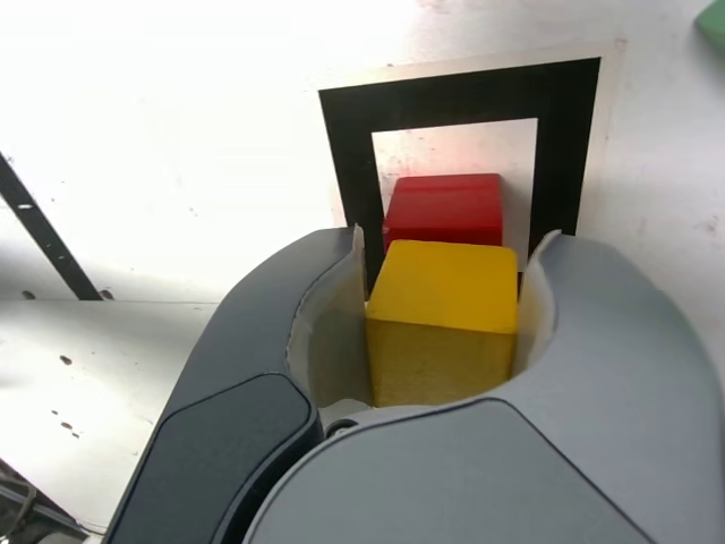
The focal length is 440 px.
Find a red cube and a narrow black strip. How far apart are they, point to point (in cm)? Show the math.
Red cube: at (443, 209), depth ≈ 15.9 cm
Narrow black strip: at (40, 232), depth ≈ 24.9 cm
Gap across the image ≈ 21.1 cm
Depth gap = 24.9 - 15.9 = 9.0 cm
Total distance = √(gap across the image² + depth gap²) = √(21.1² + 9.0²) = 22.9 cm
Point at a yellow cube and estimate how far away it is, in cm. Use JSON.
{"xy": [448, 306], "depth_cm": 11.8}
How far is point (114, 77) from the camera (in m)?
0.18
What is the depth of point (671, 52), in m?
0.14
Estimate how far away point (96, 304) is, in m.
0.28
